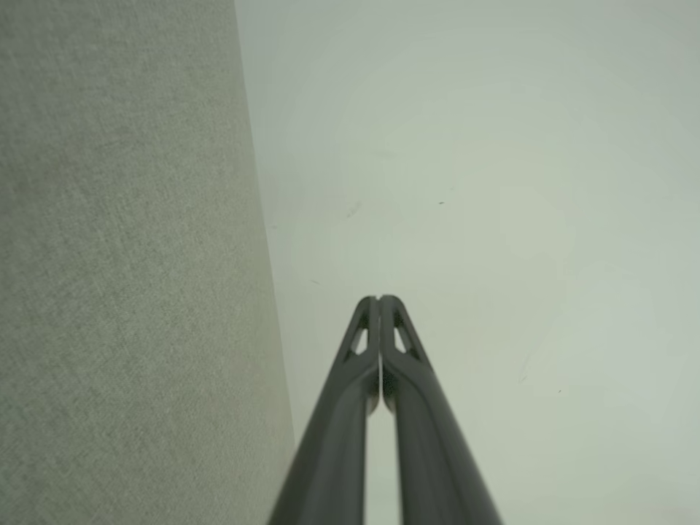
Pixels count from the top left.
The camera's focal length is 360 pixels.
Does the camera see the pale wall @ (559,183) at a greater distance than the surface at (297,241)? Nope.
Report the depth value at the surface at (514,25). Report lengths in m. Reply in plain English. The range from the camera to the surface at (514,25) is 0.493 metres.
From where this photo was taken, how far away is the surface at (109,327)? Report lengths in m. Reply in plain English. The z-distance from the camera to the surface at (109,327) is 0.149 metres.
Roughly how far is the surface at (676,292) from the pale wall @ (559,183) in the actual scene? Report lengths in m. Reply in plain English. The actual distance between the surface at (676,292) and the pale wall @ (559,183) is close to 0.341 metres.
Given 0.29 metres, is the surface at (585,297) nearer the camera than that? Nope.
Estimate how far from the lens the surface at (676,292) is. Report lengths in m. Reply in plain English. The distance from the camera to the surface at (676,292) is 0.653 metres.
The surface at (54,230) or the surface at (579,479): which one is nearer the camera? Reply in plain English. For the surface at (54,230) versus the surface at (579,479), closer to the camera is the surface at (54,230).
